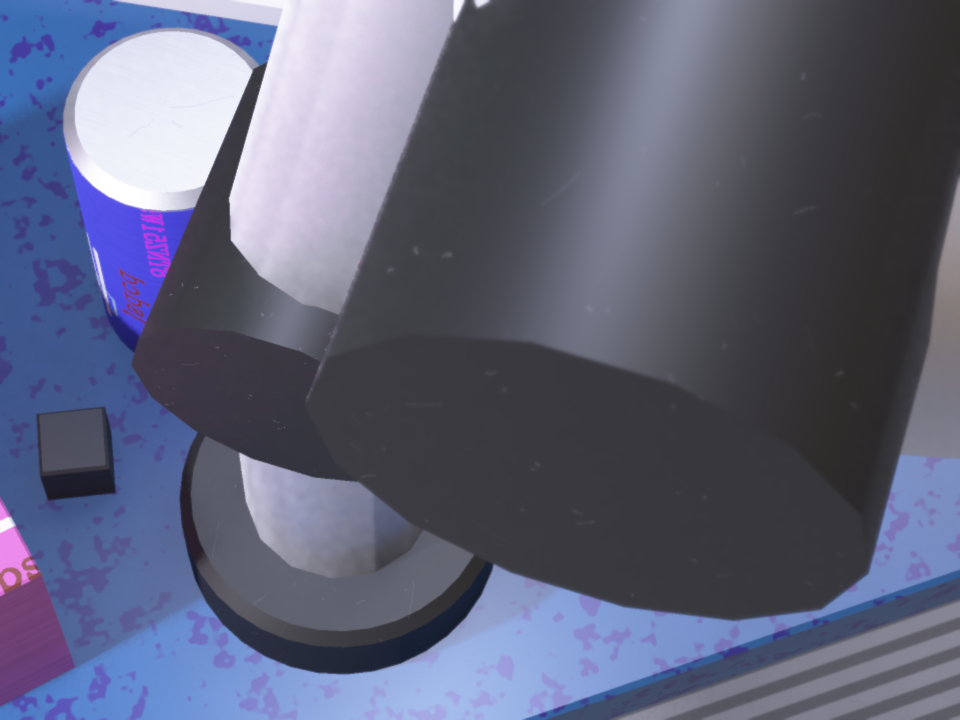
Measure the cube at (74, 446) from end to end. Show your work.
Real size: about 3.0 cm
Endpoints: (71, 410), (80, 496)
Apparent size = sqrt((80 - 71)^2 + (496 - 410)^2) = 86 px
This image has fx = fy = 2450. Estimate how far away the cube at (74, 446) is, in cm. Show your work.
Depth = focal length * real size / apparent size = 2450 * 3.0 / 86 = 85.5 cm
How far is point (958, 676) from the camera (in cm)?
167.1
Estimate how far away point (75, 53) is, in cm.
90.4
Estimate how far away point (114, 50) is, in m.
0.762
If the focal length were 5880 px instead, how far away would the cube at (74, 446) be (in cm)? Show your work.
Depth = focal length * real size / apparent size = 5880 * 3.0 / 86 = 205.1 cm
